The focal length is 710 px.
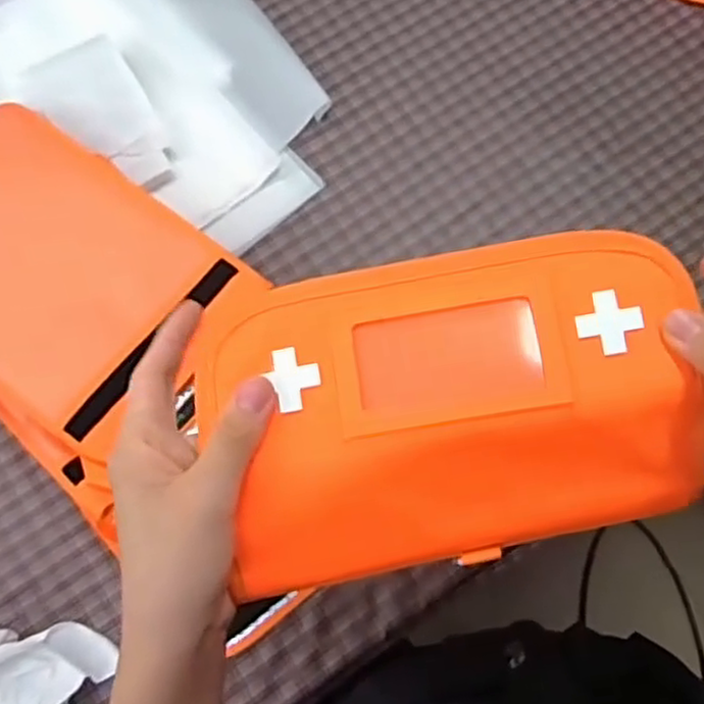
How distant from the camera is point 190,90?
853mm

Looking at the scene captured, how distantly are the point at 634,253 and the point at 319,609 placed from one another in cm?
48.0

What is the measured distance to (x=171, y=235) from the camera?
76.0 centimetres

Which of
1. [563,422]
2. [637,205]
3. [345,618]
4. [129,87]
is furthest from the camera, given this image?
[129,87]

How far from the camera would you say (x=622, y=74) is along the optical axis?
83.5cm

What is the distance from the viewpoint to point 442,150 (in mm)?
825

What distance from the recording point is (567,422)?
31.4 cm

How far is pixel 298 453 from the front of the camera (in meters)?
0.32

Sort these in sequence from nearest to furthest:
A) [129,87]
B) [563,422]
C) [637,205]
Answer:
[563,422]
[637,205]
[129,87]

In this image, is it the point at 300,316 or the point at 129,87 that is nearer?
the point at 300,316

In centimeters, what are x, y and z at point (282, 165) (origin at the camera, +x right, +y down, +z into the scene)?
(-7.3, -20.5, 83.2)

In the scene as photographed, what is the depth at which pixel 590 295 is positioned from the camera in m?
0.32

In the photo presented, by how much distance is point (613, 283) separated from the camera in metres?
0.32

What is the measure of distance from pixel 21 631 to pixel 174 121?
55.4 centimetres

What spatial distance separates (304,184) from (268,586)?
1.882ft

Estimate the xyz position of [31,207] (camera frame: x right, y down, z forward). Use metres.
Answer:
(-0.311, -0.139, 0.762)

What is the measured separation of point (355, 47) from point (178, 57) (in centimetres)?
20.3

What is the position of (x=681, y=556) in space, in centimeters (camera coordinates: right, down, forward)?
(28.2, 17.5, 57.1)

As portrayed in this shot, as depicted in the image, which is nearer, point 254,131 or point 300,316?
point 300,316

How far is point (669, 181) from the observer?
77.8cm

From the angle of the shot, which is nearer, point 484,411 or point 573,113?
point 484,411

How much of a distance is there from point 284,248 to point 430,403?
51.4cm

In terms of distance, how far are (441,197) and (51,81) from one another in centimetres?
44.8
